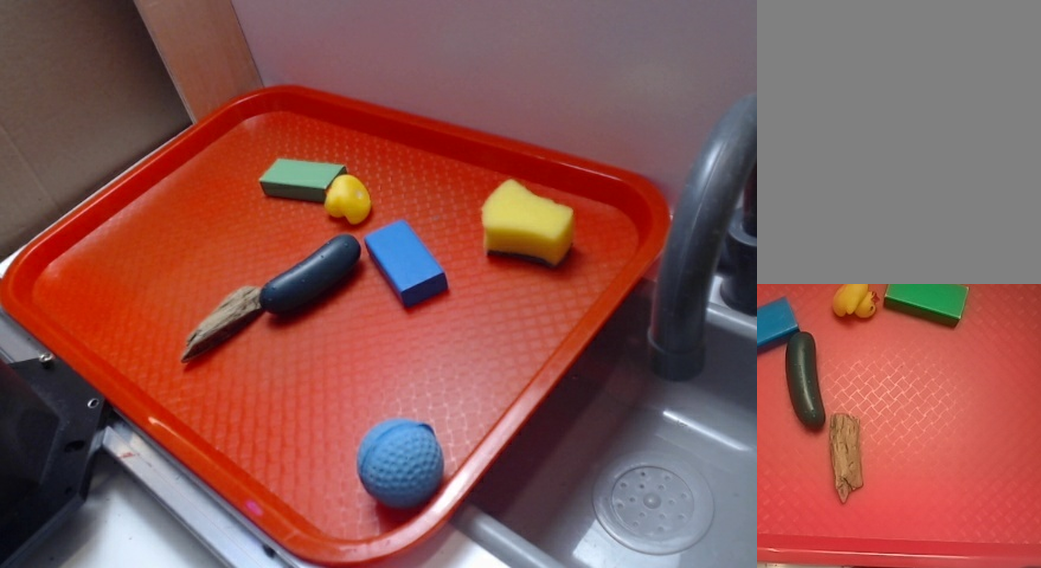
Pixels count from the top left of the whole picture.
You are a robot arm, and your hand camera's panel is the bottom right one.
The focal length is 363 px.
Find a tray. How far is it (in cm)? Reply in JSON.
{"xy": [990, 540], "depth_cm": 28.8}
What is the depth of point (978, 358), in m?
0.300
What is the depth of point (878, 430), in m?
0.296
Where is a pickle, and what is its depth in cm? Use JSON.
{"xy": [804, 379], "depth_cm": 27.9}
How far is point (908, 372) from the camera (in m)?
0.299
